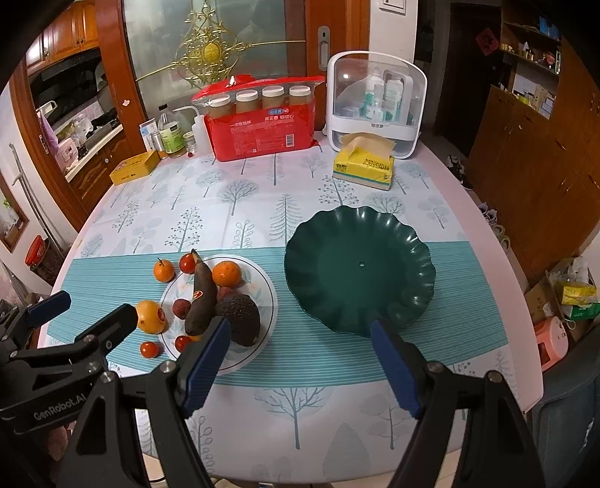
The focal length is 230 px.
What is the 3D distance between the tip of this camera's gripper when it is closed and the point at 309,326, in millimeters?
188

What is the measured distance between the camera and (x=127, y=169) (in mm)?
563

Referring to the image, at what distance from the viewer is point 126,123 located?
0.575 meters

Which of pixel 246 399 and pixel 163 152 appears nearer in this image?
pixel 246 399

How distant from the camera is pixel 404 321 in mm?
280

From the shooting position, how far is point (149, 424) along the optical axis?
208mm

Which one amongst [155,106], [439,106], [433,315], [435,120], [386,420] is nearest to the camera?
[386,420]

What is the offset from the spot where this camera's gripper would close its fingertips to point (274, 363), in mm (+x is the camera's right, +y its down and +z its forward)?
(-36, 102, 148)

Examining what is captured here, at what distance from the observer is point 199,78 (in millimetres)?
529

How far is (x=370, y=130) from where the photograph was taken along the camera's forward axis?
0.497 meters

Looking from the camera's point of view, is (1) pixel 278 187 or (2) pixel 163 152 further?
(2) pixel 163 152

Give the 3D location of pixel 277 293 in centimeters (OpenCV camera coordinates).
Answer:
(-3.6, 5.3, 34.1)

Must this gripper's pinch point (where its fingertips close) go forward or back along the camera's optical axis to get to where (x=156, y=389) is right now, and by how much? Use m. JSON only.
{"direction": "back", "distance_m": 0.075}

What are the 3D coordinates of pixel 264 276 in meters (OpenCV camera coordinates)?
(-0.057, 0.030, 0.359)

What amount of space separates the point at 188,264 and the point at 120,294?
0.173 m

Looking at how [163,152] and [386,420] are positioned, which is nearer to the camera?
[386,420]

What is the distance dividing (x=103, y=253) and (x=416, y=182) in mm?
797

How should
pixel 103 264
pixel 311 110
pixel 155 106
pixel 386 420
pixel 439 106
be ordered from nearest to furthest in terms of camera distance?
pixel 386 420, pixel 103 264, pixel 311 110, pixel 155 106, pixel 439 106

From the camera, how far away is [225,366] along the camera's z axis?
27.4cm

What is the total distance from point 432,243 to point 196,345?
0.430 metres

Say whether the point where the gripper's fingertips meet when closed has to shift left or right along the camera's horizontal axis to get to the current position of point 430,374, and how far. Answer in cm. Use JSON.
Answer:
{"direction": "right", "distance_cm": 4.7}

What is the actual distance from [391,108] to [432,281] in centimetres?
46.8

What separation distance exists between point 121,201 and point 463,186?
242.1cm

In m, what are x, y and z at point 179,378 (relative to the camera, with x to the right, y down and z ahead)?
(-0.041, 0.041, 0.062)

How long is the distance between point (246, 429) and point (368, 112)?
68.8cm

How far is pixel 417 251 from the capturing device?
353 millimetres

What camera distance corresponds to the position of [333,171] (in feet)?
1.633
